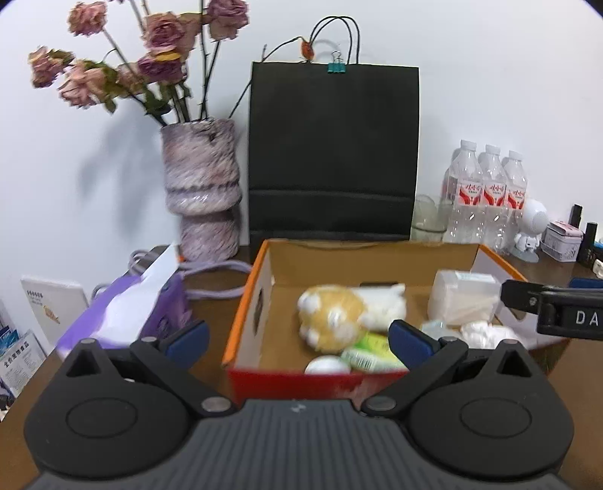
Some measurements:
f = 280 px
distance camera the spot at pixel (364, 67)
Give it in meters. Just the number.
0.335

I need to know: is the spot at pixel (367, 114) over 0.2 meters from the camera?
Yes

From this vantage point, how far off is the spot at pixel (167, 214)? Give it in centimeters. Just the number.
54.5

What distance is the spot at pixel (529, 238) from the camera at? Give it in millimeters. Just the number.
468

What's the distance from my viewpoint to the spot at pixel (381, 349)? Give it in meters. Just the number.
0.236

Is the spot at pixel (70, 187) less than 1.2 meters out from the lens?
Yes

